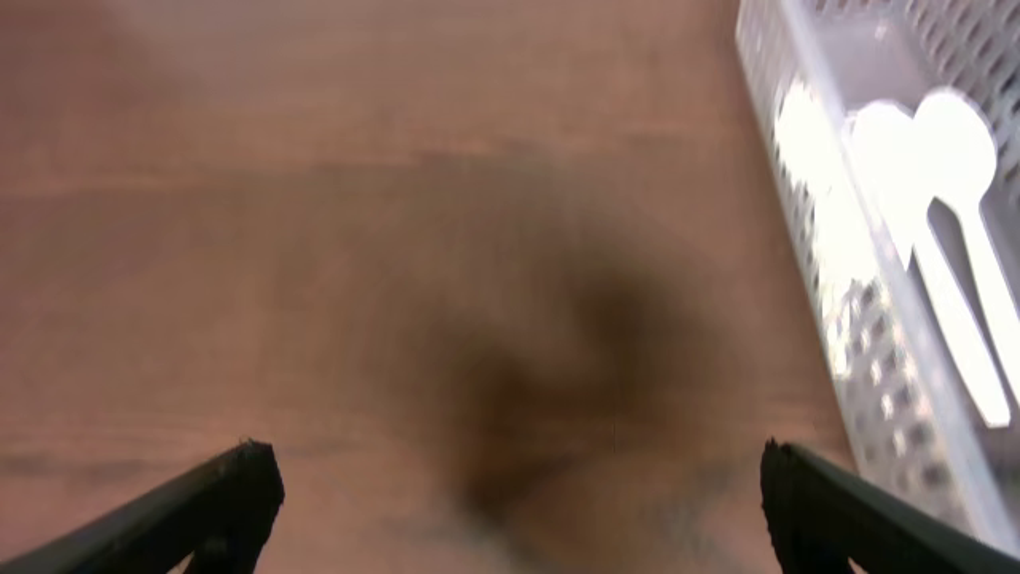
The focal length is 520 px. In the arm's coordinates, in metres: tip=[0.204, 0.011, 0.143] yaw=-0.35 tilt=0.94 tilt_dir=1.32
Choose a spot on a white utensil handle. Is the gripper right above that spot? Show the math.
White utensil handle: at (953, 313)
Going straight down, the gripper lands at: (555, 518)
Offset right in the image ≈ 0.197 m
Offset up in the image ≈ 0.090 m
Image right, in the arm's axes = (cos(yaw), sin(yaw)) = (cos(-0.35), sin(-0.35)) = (0.939, -0.343)
Image up, in the arm's axes = (-sin(yaw), cos(yaw)) = (0.343, 0.939)
Move = offset right * image right + offset up * image up = 0.197 * (0.939, -0.343) + 0.090 * (0.343, 0.939) = (0.216, 0.017) m
New position = tip + move = (0.204, 0.011) + (0.216, 0.017) = (0.420, 0.028) m
Distance to move = sqrt(0.216^2 + 0.017^2) = 0.217 m
Lined up (within 0.02 m)? 0.217 >= 0.02, so no
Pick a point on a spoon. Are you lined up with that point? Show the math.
Spoon: at (890, 158)
Going straight down, the gripper lands at: (555, 518)
Offset right in the image ≈ 0.195 m
Offset up in the image ≈ 0.185 m
Image right, in the arm's axes = (cos(yaw), sin(yaw)) = (cos(-0.35), sin(-0.35)) = (0.939, -0.343)
Image up, in the arm's axes = (-sin(yaw), cos(yaw)) = (0.343, 0.939)
Move = offset right * image right + offset up * image up = 0.195 * (0.939, -0.343) + 0.185 * (0.343, 0.939) = (0.247, 0.107) m
New position = tip + move = (0.204, 0.011) + (0.247, 0.107) = (0.451, 0.118) m
Distance to move = sqrt(0.247^2 + 0.107^2) = 0.269 m
Lined up (within 0.02 m)? 0.269 >= 0.02, so no
